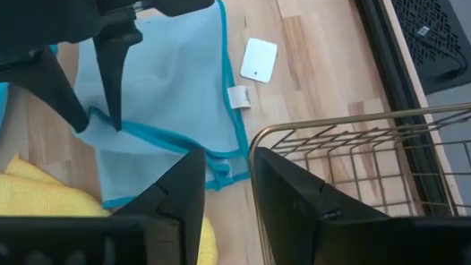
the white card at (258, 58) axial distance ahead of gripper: 23.9cm
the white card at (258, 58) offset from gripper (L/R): 5.4cm right
